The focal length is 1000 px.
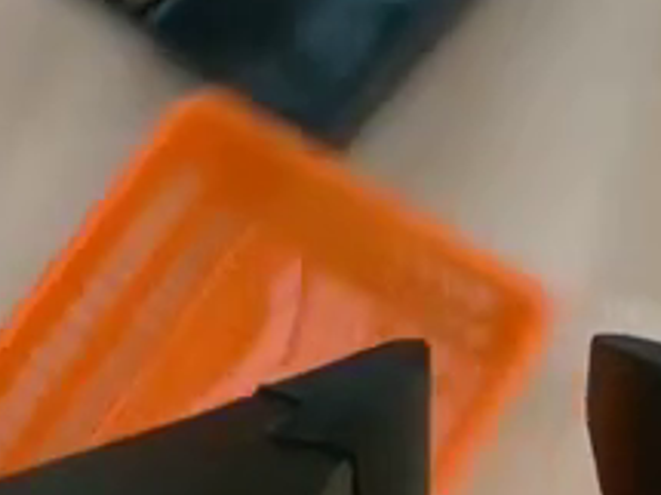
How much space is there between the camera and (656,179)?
30.5cm

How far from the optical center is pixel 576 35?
331mm

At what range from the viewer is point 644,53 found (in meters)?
0.32

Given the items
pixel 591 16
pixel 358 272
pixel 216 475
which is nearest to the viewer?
pixel 216 475

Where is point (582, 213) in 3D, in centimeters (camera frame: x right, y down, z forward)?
(7.9, -1.1, 30.5)

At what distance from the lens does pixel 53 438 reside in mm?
297

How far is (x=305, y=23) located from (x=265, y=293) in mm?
103

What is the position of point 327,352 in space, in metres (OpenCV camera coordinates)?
(0.000, 0.030, 0.292)

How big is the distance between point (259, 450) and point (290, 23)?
299 mm

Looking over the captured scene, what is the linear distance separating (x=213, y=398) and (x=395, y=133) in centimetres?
10.3

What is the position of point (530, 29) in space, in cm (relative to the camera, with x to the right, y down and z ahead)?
(6.9, -7.5, 33.5)

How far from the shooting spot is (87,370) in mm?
297

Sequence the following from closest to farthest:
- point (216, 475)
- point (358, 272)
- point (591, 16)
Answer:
point (216, 475) < point (358, 272) < point (591, 16)

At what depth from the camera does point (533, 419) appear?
0.28 metres

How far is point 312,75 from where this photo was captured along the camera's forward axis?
33.8cm

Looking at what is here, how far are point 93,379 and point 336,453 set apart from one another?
0.25m

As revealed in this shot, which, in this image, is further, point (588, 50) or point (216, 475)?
point (588, 50)

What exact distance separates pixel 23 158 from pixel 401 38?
135 millimetres

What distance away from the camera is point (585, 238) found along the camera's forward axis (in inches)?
11.88

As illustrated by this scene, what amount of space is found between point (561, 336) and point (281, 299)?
84mm

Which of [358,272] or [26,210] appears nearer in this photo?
[358,272]

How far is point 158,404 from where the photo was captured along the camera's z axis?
29.6 cm
